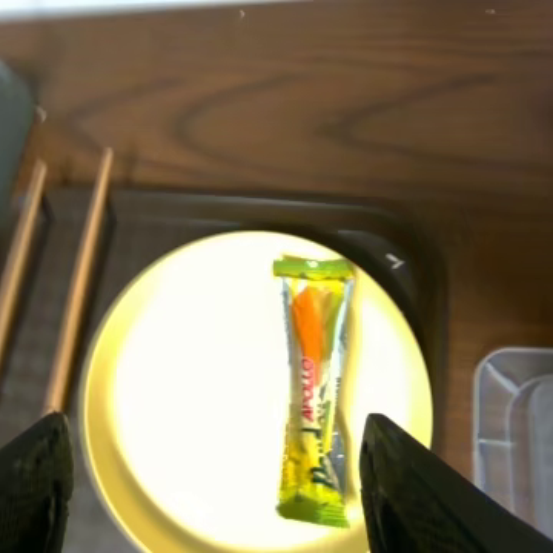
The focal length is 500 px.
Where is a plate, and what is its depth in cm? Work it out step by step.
Location: (186, 386)
Opposite edges: (82, 391), (429, 391)
Size in the image = 429 - 82 = 347 px
True size ~ 18.7 cm
Distance = focal length * true size / size in the image = 500 * 18.7 / 347 = 26.9 cm
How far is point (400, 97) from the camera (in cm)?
31.3
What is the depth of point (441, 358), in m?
0.26
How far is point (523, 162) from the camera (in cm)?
28.4
